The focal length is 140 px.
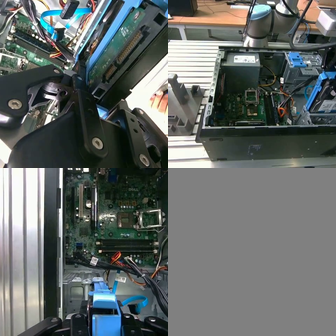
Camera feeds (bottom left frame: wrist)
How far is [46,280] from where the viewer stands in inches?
8.25

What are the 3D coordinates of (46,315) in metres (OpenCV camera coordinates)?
(-0.056, 0.094, 0.208)

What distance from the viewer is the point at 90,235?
0.367 meters

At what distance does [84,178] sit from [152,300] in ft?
1.247

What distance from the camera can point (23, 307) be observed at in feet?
1.272

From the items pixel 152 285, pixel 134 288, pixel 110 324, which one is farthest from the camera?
pixel 134 288

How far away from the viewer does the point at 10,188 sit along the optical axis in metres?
0.400

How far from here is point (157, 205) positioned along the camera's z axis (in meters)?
0.363

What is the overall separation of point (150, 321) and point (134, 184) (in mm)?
361

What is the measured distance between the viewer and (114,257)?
30.1cm

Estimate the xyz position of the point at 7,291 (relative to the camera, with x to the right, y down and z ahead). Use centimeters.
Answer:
(-21.1, 10.9, 39.0)

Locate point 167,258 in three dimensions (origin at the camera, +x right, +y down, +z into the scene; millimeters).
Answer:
(227, 17, 364)

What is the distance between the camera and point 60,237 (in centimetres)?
21.6

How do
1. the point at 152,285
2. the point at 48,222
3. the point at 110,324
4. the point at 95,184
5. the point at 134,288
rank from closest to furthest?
the point at 110,324, the point at 48,222, the point at 152,285, the point at 95,184, the point at 134,288

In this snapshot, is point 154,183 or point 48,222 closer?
point 48,222

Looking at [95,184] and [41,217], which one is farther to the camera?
[41,217]

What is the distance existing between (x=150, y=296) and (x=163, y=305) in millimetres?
128

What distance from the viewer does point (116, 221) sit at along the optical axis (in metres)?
0.365

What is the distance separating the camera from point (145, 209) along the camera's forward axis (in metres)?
0.360

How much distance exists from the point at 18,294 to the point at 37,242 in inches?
6.06

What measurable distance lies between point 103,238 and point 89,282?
166 millimetres

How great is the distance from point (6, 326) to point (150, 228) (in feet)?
1.544

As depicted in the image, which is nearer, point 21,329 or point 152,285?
point 152,285
